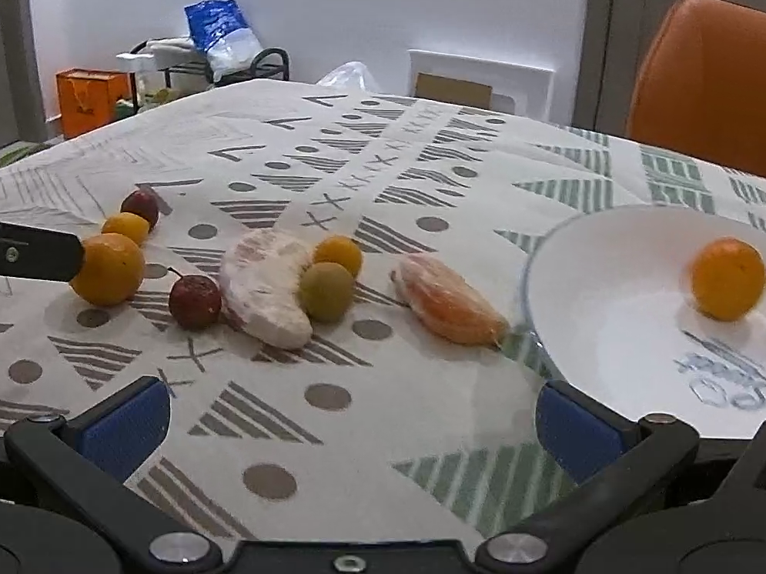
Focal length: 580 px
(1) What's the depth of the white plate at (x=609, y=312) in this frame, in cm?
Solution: 25.2 centimetres.
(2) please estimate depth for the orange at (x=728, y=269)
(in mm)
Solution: 235 millimetres.
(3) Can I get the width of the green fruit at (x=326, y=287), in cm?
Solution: 2.5 centimetres.
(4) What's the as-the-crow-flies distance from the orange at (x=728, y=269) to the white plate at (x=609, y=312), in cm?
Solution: 6.6 centimetres.
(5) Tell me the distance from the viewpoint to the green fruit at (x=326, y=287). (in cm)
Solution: 25.6 centimetres.
